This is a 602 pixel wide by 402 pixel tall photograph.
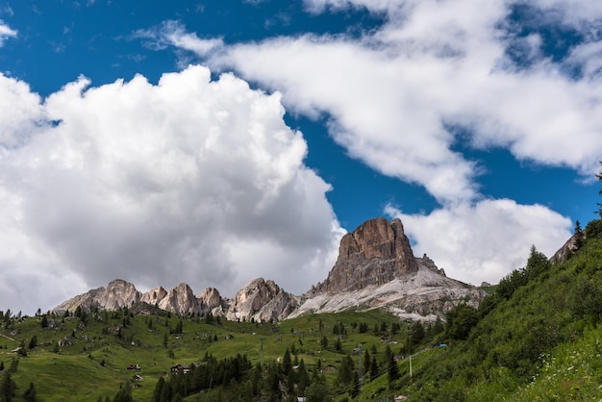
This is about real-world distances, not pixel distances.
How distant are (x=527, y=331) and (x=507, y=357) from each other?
4.37m

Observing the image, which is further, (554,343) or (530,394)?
(554,343)

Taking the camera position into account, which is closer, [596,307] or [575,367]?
[575,367]

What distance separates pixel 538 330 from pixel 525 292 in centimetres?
3045

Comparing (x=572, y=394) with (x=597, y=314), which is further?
(x=597, y=314)

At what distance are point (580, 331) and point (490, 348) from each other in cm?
1567

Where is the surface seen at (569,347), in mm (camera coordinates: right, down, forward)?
(18392, 10035, 30078)

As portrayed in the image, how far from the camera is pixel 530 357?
113 feet

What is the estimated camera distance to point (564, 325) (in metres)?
34.1

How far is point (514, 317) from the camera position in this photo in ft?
174

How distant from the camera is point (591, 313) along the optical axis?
3178 centimetres

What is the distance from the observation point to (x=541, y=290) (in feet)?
175

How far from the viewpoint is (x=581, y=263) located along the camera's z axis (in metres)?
47.4

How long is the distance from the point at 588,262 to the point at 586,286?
49.0ft

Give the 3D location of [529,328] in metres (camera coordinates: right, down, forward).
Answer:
(20.87, 11.64, 40.16)

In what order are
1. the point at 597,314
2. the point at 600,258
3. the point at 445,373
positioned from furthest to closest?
1. the point at 445,373
2. the point at 600,258
3. the point at 597,314

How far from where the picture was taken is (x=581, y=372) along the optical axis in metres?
24.5

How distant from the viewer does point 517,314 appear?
5284 cm

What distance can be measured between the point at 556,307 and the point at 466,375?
11101 millimetres

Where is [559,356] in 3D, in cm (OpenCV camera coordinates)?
(1781, 1071, 3031)

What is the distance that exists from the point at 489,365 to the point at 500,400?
10043 millimetres

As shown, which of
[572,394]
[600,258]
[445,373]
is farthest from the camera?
[445,373]

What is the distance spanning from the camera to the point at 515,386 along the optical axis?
33.2 metres
